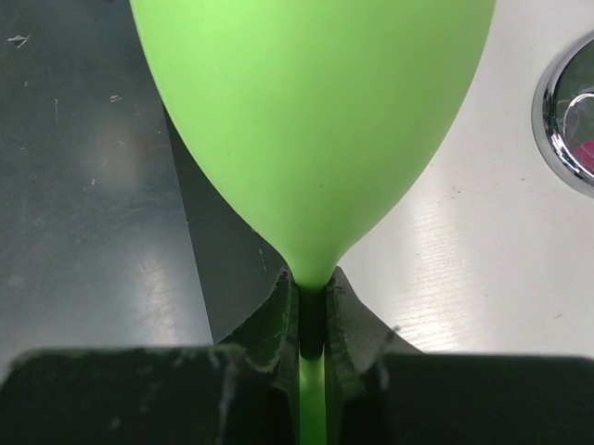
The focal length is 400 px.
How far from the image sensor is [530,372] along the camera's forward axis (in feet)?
0.10

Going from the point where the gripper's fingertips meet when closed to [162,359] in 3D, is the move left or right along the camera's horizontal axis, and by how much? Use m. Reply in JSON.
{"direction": "left", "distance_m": 0.018}

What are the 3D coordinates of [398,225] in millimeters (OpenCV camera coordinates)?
(90, 3, 350)

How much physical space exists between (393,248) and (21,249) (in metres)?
0.39

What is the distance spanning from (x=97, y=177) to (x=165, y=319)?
6.46 inches

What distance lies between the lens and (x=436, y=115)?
8.8cm

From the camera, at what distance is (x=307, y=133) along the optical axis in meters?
0.08

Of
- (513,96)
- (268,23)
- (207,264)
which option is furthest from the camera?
(207,264)

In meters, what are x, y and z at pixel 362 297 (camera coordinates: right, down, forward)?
(0.059, 0.066, 0.353)

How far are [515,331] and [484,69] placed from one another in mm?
226

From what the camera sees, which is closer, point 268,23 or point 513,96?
point 268,23

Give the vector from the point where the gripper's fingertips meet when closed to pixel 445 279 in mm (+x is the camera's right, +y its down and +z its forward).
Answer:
(122, 30, 188)

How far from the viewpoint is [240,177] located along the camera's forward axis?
0.09 m

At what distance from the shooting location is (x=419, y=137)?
0.09 metres

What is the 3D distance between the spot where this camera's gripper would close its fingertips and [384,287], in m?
0.22

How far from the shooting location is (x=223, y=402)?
31 mm

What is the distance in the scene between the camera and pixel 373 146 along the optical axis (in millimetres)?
86

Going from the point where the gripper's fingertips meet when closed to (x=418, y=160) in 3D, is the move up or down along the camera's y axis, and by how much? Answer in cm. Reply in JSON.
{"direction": "up", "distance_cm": 3.4}

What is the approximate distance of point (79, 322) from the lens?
0.42m

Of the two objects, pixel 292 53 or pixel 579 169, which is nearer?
pixel 292 53

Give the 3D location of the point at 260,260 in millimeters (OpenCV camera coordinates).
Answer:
(-34, 35, 377)

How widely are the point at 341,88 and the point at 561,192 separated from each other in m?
0.32

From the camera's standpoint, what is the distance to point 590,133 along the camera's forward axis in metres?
0.30

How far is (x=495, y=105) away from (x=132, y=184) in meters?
0.35

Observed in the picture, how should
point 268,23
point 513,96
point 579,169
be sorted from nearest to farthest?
point 268,23 < point 579,169 < point 513,96

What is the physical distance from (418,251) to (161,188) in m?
0.26

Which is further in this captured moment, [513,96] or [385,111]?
[513,96]
